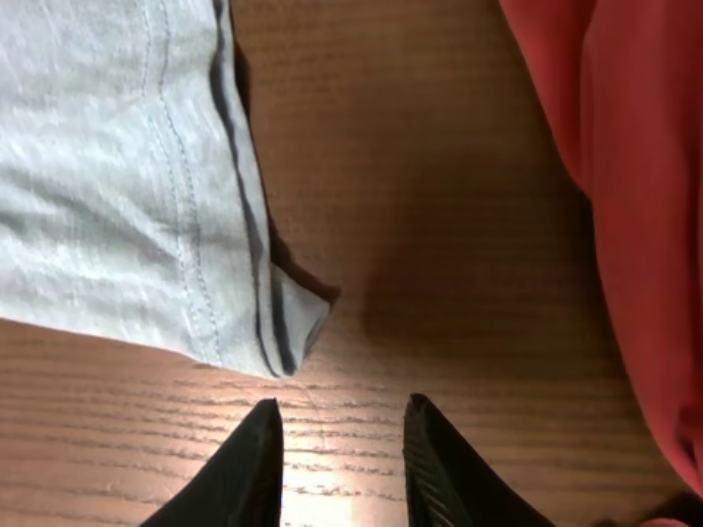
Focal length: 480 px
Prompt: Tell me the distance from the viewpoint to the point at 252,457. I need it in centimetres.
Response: 6.9 cm.

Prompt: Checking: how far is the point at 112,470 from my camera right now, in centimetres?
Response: 14.8 cm.

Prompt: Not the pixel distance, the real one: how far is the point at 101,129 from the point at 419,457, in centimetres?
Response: 13.4 cm.

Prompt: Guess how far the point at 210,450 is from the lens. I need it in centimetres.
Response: 14.5 cm.

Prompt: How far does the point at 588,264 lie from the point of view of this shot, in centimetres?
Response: 13.5 cm.

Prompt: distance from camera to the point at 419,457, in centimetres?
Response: 8.0 cm.

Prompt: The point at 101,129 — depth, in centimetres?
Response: 14.6 cm.

